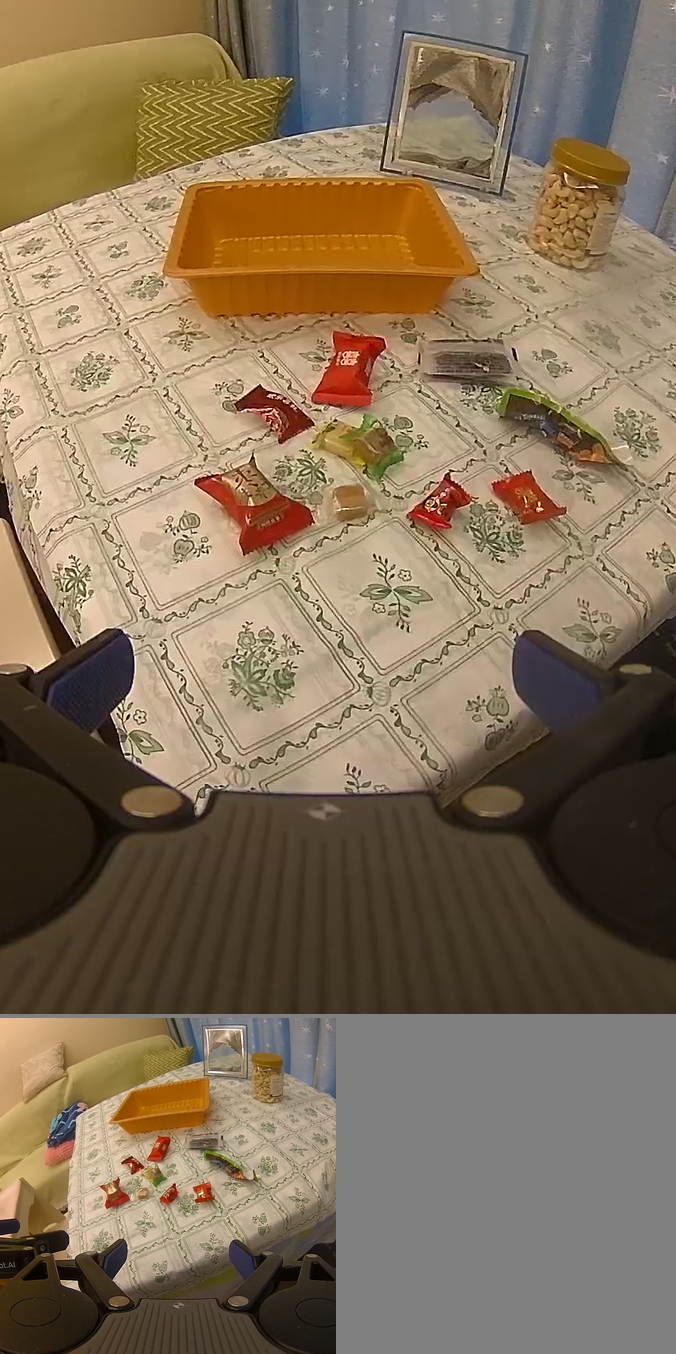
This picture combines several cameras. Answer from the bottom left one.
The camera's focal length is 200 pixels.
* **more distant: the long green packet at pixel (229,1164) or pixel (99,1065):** Pixel (99,1065).
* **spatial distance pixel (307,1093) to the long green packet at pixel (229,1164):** 48.2 cm.
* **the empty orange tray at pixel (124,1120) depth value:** 50.8 cm.
